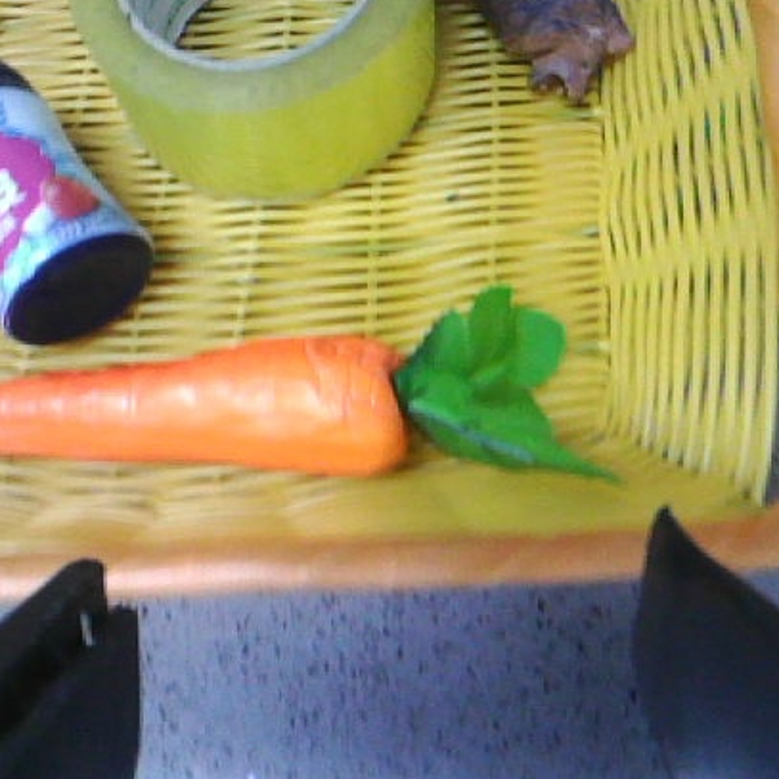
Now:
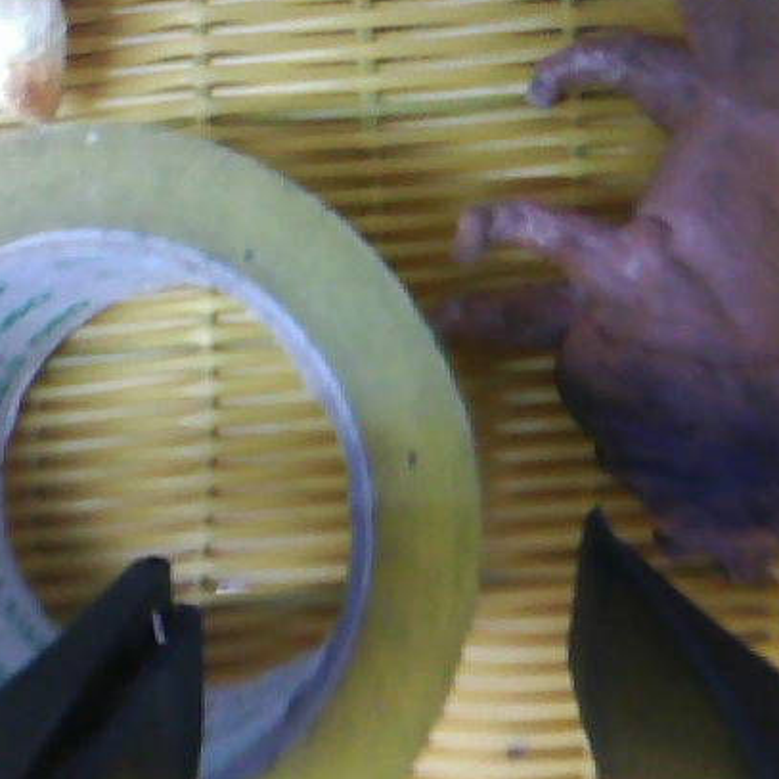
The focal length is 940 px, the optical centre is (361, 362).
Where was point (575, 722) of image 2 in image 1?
[487, 184]
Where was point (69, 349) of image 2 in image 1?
[209, 5]
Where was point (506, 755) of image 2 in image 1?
[447, 199]
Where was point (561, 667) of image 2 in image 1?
[479, 156]
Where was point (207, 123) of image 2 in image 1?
out of view
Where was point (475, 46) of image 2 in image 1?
out of view
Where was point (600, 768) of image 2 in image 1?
on the gripper
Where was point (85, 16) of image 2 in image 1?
out of view
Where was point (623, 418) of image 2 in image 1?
out of view
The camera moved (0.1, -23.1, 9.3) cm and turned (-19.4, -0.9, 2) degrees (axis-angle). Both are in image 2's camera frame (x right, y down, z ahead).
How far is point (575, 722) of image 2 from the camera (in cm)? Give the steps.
Match in image 1: (487, 184)
Lens distortion: small
With the camera's turn undone = (487, 184) rotated by (19.4, 0.9, -2) degrees = (507, -190)
Parallax in y = -190 - 722 = -912 px
Pixels from centre = -190 - 362 = -552 px
Depth = (focal length * move down - pixels from centre * move ahead) / parallax = (940 * (-23.1) - (-552) * 9.3) / (-912) = (-21714 - (-5133.6)) / (-912) = -16580.4 / (-912) = 18.2 cm
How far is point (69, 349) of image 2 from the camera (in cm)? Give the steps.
Match in image 1: (209, 5)
Lens distortion: small
With the camera's turn undone = (209, 5) rotated by (19.4, 0.9, -2) degrees = (171, -423)
Parallax in y = -423 - 349 = -772 px
Pixels from centre = -423 - 362 = -785 px
Depth = (focal length * move down - pixels from centre * move ahead) / parallax = (940 * (-23.1) - (-785) * 9.3) / (-772) = (-21714 - (-7300.5)) / (-772) = -14413.5 / (-772) = 18.7 cm
